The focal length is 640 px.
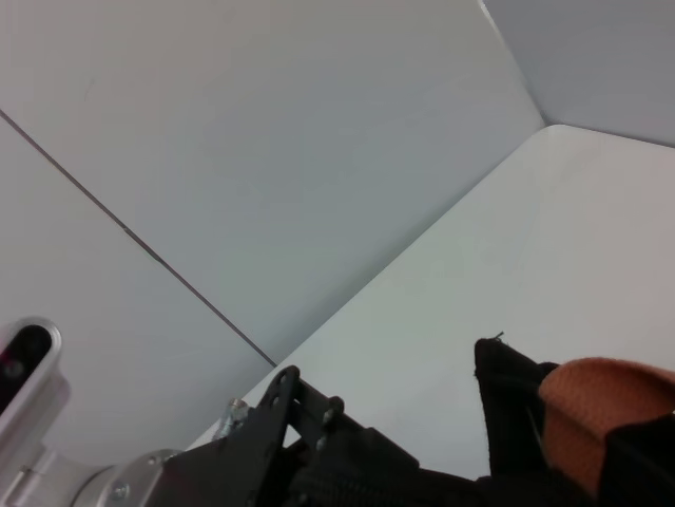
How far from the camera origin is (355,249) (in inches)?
27.68

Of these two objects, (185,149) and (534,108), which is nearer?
(185,149)

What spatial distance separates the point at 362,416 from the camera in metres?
0.549

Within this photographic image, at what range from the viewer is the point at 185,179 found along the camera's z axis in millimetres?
614

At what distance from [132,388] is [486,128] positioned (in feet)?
1.546

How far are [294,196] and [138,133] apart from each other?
0.162 meters

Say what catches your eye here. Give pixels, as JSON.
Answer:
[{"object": "strap", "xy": [601, 406]}]

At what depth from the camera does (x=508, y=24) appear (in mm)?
644

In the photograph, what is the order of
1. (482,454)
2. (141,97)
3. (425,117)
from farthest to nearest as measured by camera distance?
1. (425,117)
2. (141,97)
3. (482,454)

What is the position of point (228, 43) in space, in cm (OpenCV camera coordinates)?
(-10.5, -19.0, 58.0)

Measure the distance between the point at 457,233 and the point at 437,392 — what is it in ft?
0.666

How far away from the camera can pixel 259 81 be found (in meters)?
0.601

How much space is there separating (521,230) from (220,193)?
11.49 inches

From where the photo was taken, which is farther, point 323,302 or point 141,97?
point 323,302

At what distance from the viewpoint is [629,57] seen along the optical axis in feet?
1.766

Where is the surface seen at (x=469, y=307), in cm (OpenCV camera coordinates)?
(11.1, 4.7, 56.6)

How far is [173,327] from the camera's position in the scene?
66.7 centimetres

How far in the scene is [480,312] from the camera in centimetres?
55.4
